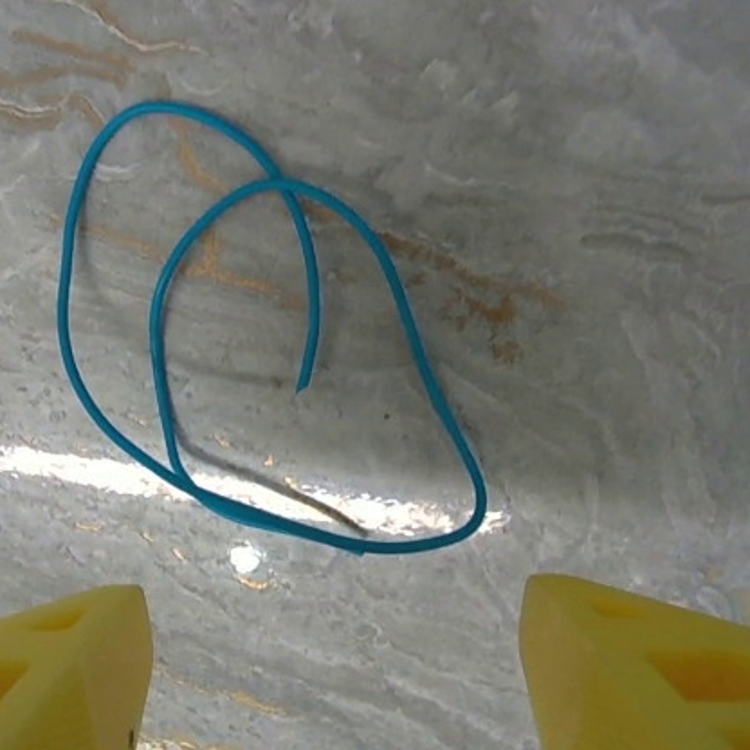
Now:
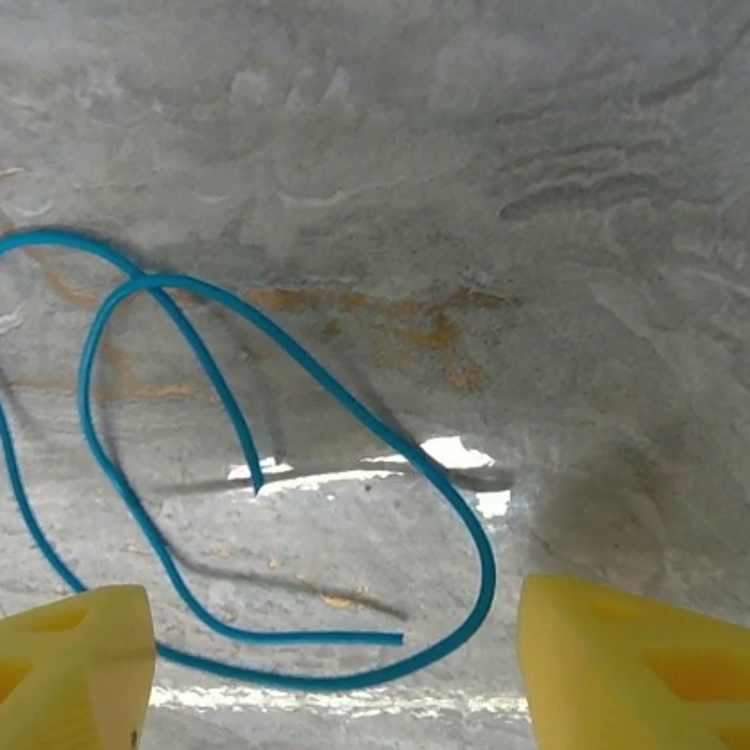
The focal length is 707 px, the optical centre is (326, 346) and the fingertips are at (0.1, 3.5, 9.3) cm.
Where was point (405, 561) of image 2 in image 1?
[388, 488]
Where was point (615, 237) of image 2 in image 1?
[650, 283]
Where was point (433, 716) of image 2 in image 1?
[350, 630]
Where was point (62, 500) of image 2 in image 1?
[81, 351]
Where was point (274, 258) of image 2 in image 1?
[397, 208]
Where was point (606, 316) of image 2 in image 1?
[622, 336]
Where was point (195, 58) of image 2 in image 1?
[407, 35]
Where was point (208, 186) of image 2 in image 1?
[368, 133]
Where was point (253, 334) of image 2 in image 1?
[351, 261]
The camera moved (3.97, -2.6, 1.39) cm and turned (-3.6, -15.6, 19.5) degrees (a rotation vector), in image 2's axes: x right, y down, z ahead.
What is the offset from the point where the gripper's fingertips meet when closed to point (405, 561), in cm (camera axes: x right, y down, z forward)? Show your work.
In image 1: (388, 488)
Lens distortion: small
With the camera's turn undone = (388, 488) rotated by (3.6, 15.6, -19.5) degrees = (627, 387)
Parallax in x = 627 - 405 = 222 px
Pixels from centre = 627 - 326 = 301 px
Depth = (focal length * move right - pixels from centre * move ahead) / parallax = (707 * 3.97 - 301 * 1.39) / 222 = (2806.79 - 418.39) / 222 = 2388.4 / 222 = 10.8 cm
Right of the camera = (x - centre x) * depth / focal length = (405 - 326) * 10.8 / 707 = 1.2 cm
Down from the camera = (y - centre y) * depth / focal length = (561 - 346) * 10.8 / 707 = 3.3 cm
From the fingertips = (right, down, depth) - fingertips = (1.2, 3.3, 10.8) - (0.1, 3.5, 9.3) = (1.1, -0.2, 1.5) cm
Between the fingers? maybe
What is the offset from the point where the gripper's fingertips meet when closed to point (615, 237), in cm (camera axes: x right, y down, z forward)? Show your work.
In image 1: (650, 283)
Lens distortion: small
With the camera's turn undone = (650, 283) rotated by (3.6, 15.6, -19.5) degrees = (867, 60)
Parallax in x = 867 - 615 = 252 px
Pixels from centre = 867 - 326 = 541 px
Depth = (focal length * move right - pixels from centre * move ahead) / parallax = (707 * 3.97 - 541 * 1.39) / 252 = (2806.79 - 751.99) / 252 = 2054.8 / 252 = 8.2 cm
Right of the camera = (x - centre x) * depth / focal length = (615 - 326) * 8.2 / 707 = 3.4 cm
Down from the camera = (y - centre y) * depth / focal length = (237 - 346) * 8.2 / 707 = -1.3 cm
From the fingertips = (right, down, depth) - fingertips = (3.4, -1.3, 8.2) - (0.1, 3.5, 9.3) = (3.3, -4.8, -1.1) cm
Between the fingers? no
